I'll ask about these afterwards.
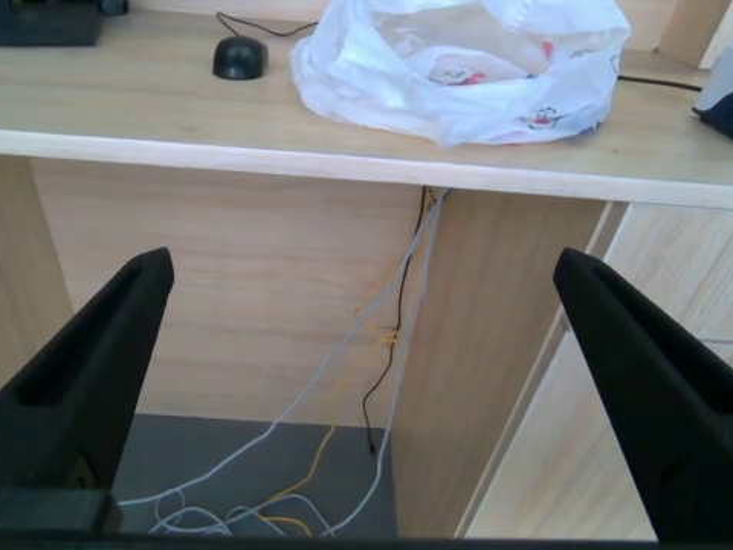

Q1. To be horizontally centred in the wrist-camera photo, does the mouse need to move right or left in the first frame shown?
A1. right

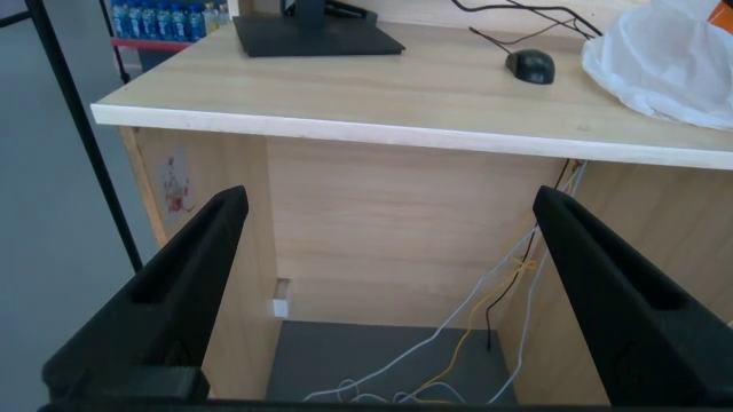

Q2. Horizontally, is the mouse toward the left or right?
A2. right

